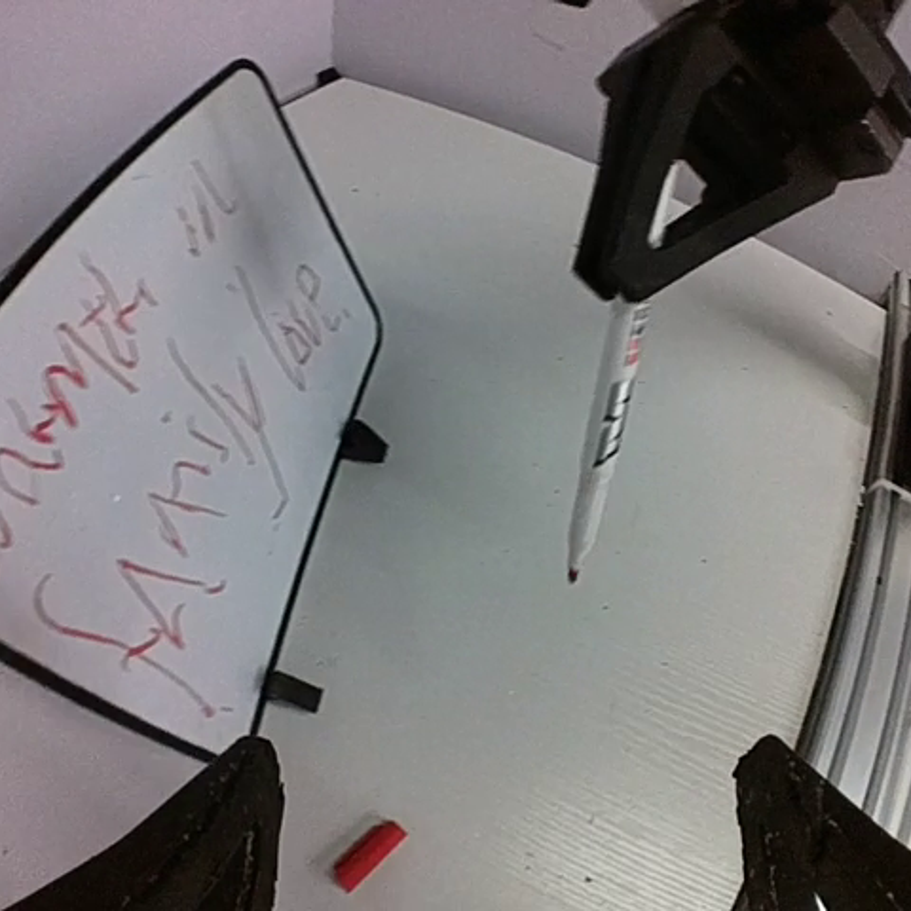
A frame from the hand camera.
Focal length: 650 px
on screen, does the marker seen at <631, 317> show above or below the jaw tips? above
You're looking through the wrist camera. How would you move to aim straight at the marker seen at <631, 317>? right by 3 cm and up by 4 cm
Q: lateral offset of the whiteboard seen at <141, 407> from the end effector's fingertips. left by 14 cm
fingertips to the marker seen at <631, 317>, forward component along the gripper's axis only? 11 cm
